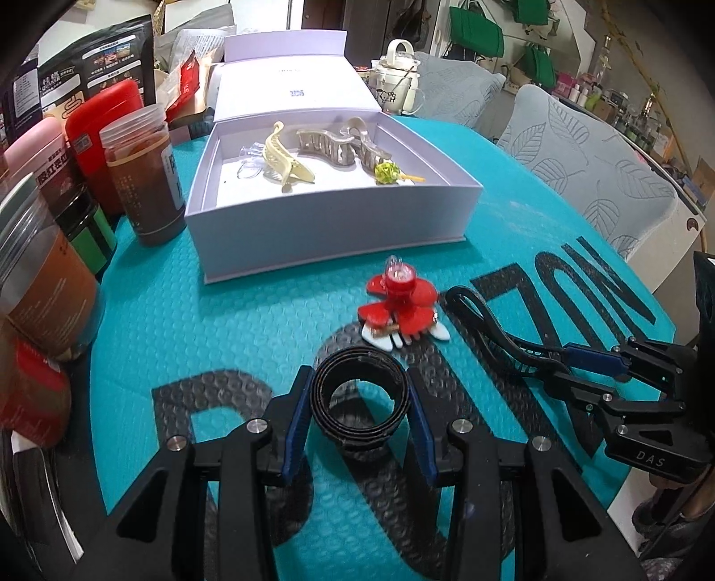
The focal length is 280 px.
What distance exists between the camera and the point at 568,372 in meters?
0.136

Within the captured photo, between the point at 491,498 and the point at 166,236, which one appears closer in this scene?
the point at 491,498

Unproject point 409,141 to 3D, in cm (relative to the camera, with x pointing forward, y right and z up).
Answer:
(27.3, 6.2, 18.4)

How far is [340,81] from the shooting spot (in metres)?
0.317

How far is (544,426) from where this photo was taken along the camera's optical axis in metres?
0.135

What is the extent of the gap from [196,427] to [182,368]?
38 mm

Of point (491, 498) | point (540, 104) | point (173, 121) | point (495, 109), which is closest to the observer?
point (491, 498)

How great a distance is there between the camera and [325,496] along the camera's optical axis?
10.7 centimetres

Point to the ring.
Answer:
[360, 393]

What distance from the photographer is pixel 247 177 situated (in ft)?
0.863

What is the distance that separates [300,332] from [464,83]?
90.9 centimetres

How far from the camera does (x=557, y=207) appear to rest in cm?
33.0

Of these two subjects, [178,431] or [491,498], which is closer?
[491,498]

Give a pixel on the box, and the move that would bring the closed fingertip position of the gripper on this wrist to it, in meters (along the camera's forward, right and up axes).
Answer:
[313, 242], offset (0.052, -0.029, 0.076)

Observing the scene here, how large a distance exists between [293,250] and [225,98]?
28.7 centimetres

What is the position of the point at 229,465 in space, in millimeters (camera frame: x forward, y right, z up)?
(59, -34, -44)

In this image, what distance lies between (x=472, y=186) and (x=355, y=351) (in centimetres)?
16.4

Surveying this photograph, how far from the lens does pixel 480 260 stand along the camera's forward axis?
0.728 ft

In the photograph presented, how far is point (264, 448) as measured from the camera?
0.071m
